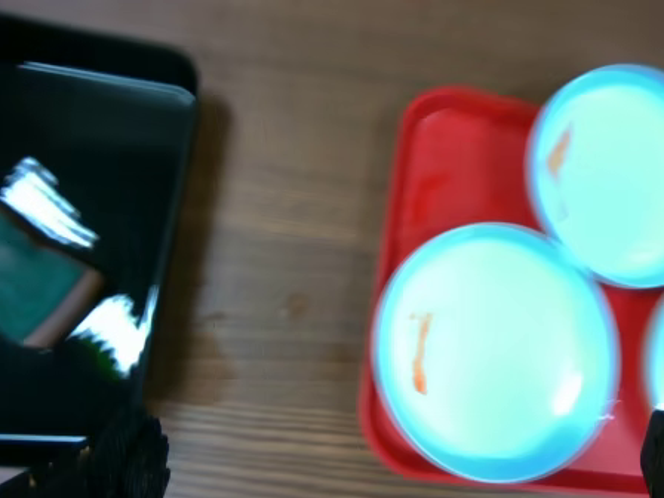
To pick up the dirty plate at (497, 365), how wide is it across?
186 millimetres.
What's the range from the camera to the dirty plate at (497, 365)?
363 millimetres.
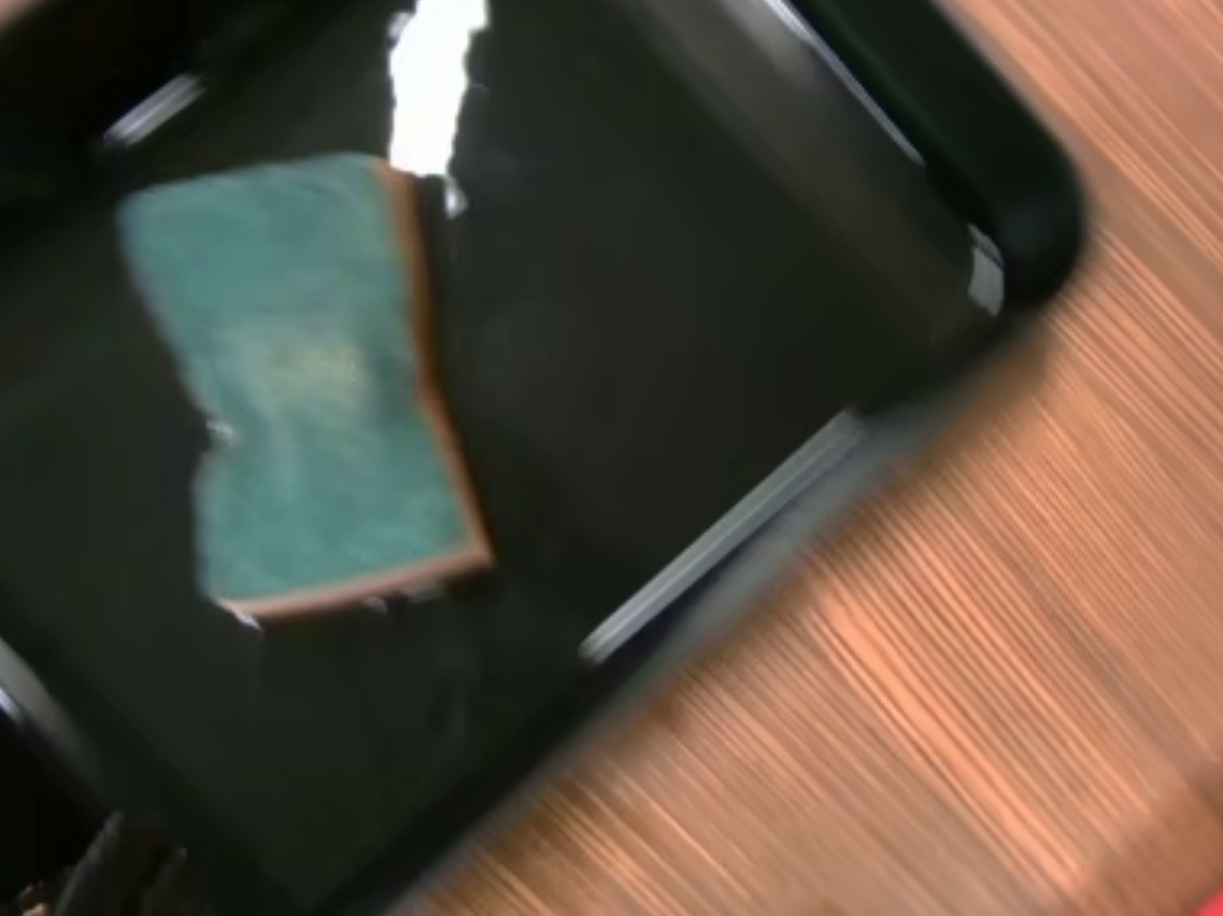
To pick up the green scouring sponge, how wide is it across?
49 millimetres.
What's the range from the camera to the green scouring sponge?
220 millimetres.
